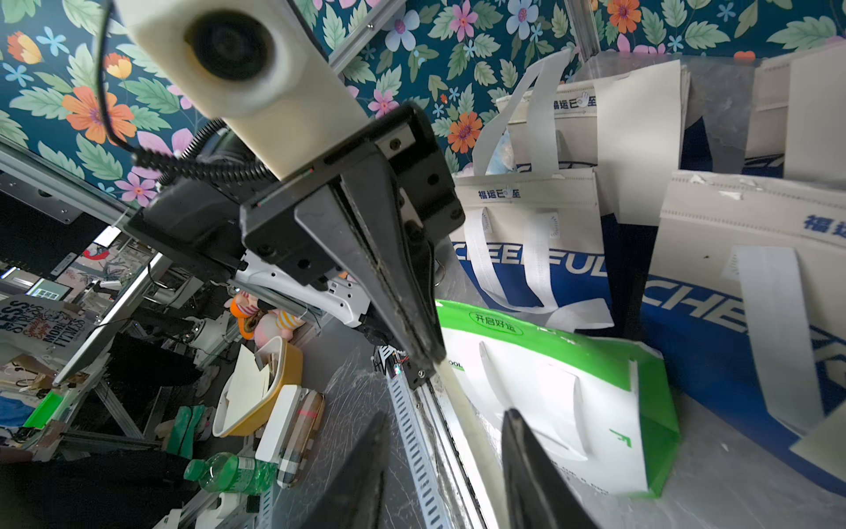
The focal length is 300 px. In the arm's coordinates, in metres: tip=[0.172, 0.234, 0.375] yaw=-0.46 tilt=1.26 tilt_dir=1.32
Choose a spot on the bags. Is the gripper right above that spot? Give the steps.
Bags: pixel (641, 137)
Going straight down, the gripper lands at: (625, 511)
Offset right in the image ~ 0.139 m
Offset up in the image ~ 0.232 m
Image right, in the arm's axes = (cos(yaw), sin(yaw)) = (cos(-0.46), sin(-0.46)) = (0.896, -0.444)
Image up, in the arm's axes = (-sin(yaw), cos(yaw)) = (0.444, 0.896)
Move = offset right * image right + offset up * image up = 0.139 * (0.896, -0.444) + 0.232 * (0.444, 0.896) = (0.228, 0.146) m
Goal = tip + move = (0.172, 0.234) + (0.228, 0.146) = (0.400, 0.380) m
Distance to move = sqrt(0.228**2 + 0.146**2) = 0.271 m
Lined up (within 0.02 m)? 0.271 >= 0.02, so no
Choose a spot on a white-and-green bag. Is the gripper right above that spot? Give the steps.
White-and-green bag: pixel (572, 389)
Going straight down, the gripper lands at: (625, 511)
Offset right in the image ~ 0.018 m (measured parallel to the ground, though from here the point appears left of the landing spot)
Offset up in the image ~ 0.051 m
Image right, in the arm's axes = (cos(yaw), sin(yaw)) = (cos(-0.46), sin(-0.46)) = (0.896, -0.444)
Image up, in the arm's axes = (-sin(yaw), cos(yaw)) = (0.444, 0.896)
Move = offset right * image right + offset up * image up = 0.018 * (0.896, -0.444) + 0.051 * (0.444, 0.896) = (0.039, 0.038) m
Goal = tip + move = (0.172, 0.234) + (0.039, 0.038) = (0.211, 0.272) m
Distance to move = sqrt(0.039**2 + 0.038**2) = 0.054 m
Lined up (within 0.02 m)? 0.054 >= 0.02, so no
